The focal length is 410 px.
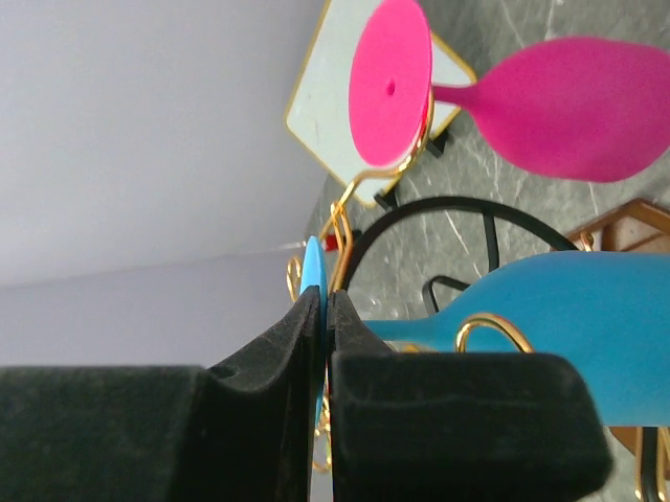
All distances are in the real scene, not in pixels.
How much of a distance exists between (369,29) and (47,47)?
0.50m

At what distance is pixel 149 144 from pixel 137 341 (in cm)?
42.8

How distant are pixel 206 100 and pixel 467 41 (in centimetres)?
39.2

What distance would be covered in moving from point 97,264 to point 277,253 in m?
0.41

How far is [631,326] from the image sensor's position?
15.5 centimetres

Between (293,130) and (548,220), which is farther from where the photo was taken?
(293,130)

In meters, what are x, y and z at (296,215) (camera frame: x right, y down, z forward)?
(-0.112, -0.078, 0.999)

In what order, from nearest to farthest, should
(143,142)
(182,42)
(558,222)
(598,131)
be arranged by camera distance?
(598,131)
(558,222)
(182,42)
(143,142)

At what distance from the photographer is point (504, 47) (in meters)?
0.44

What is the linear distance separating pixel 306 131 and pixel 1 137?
434 millimetres

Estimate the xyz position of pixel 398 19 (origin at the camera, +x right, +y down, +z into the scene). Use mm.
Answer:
(24, -99, 177)

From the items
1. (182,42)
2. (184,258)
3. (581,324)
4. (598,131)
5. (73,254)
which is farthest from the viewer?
(184,258)

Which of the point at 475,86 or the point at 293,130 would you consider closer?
the point at 475,86

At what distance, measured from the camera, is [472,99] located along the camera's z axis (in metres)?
0.21

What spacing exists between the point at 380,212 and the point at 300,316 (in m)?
0.61

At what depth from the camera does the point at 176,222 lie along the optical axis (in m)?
0.86

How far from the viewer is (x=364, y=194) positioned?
0.67m

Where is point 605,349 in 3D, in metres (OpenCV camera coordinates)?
(0.100, 0.039, 0.156)

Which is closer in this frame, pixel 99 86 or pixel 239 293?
pixel 99 86

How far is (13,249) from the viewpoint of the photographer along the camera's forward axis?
0.77 metres

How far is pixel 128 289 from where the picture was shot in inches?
35.98

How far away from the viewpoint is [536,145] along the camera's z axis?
222 millimetres

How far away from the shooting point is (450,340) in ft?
0.55
